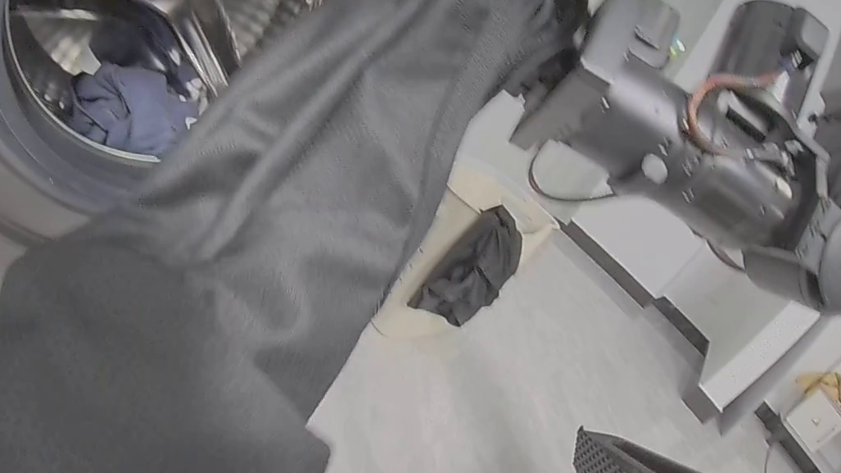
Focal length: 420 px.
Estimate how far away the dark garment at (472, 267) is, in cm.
74.0
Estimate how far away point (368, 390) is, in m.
0.74
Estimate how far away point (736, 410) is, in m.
1.27
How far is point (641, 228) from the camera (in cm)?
217.3
